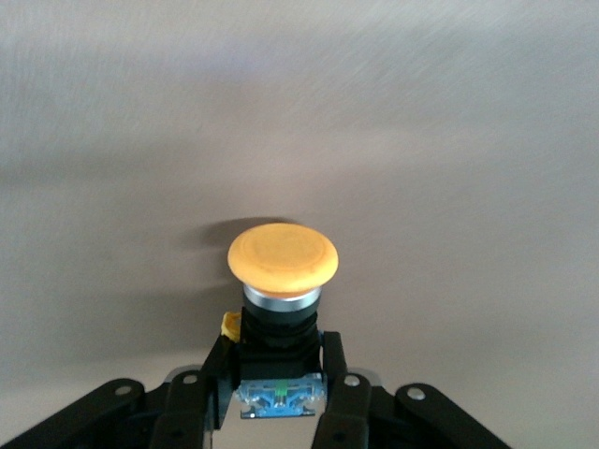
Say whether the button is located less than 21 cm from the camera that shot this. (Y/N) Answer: Y
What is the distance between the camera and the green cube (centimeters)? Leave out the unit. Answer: green cube not found
